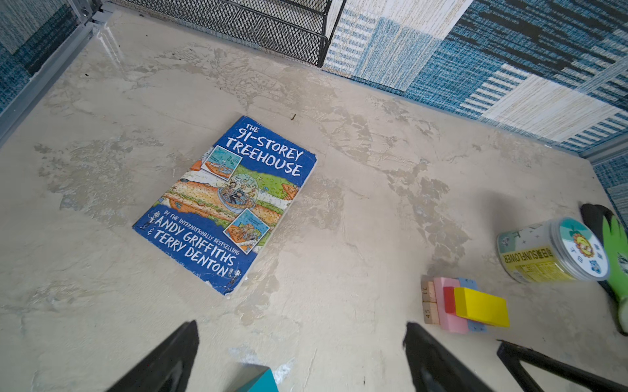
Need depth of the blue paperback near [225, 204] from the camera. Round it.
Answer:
The camera is 26 centimetres from the blue paperback near [225, 204].
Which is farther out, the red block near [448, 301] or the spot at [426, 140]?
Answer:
The spot at [426, 140], it's more distant.
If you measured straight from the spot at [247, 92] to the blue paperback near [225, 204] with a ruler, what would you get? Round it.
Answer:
It comes to 21 centimetres.
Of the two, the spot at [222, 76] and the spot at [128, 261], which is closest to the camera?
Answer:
The spot at [128, 261] is in front.
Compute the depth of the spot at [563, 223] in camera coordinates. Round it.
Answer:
Around 31 centimetres.
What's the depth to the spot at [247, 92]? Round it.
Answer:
Maybe 38 centimetres.
